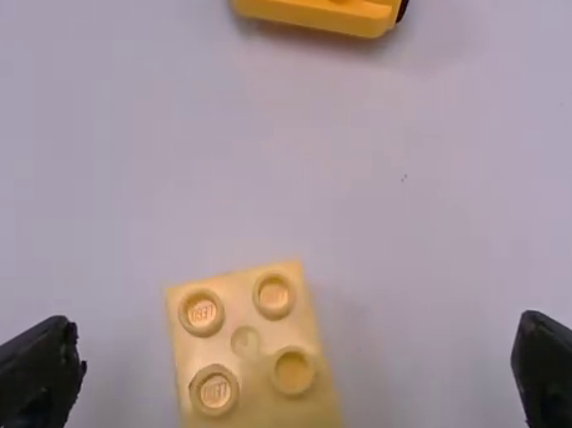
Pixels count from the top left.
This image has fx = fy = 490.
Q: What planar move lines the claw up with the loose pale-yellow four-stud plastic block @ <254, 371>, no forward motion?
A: Left by 0.9 cm; down by 1.0 cm.
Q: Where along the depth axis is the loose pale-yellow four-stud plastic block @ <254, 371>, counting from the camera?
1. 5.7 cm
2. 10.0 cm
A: 2
